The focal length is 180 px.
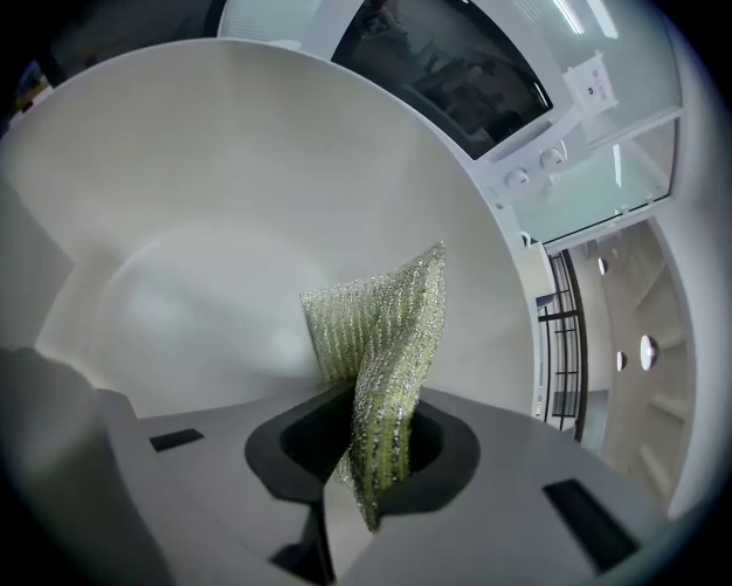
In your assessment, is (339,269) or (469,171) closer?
(339,269)

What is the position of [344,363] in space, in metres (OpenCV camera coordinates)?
(-0.014, 0.045, 0.108)

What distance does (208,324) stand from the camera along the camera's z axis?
78 millimetres

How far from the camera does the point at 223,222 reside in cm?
8.8

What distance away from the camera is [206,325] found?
77 millimetres

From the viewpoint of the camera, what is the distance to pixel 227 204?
0.087 metres

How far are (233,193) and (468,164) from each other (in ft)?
1.079

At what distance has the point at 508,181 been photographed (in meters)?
0.234

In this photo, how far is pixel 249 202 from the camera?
9.1 centimetres

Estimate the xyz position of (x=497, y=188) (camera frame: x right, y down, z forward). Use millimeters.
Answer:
(246, -195, 258)

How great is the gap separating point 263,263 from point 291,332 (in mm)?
45

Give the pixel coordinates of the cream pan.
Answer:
(199, 226)

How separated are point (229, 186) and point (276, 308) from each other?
0.085m

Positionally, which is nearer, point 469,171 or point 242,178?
point 242,178

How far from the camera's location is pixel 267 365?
3.47 inches

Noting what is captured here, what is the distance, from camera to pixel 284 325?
0.098 m

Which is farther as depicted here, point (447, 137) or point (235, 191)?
point (447, 137)

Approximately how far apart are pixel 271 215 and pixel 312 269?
43mm
